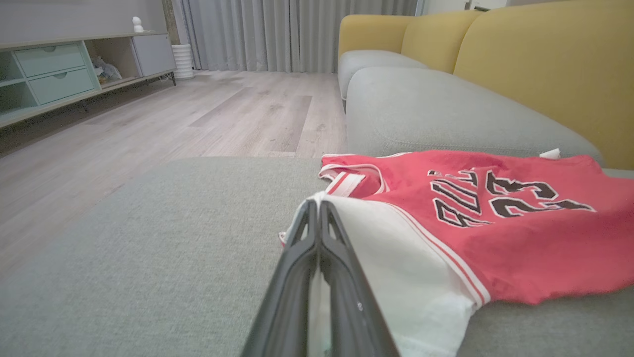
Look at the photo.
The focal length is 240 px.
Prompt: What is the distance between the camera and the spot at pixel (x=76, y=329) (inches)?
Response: 6.2

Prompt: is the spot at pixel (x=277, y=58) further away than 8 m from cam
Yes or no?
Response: No

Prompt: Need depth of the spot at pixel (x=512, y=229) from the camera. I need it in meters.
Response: 0.186

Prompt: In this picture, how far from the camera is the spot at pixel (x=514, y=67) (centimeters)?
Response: 90.8

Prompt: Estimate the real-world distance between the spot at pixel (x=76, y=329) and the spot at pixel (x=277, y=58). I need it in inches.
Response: 142.8

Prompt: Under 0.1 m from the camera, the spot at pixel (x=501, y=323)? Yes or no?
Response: No

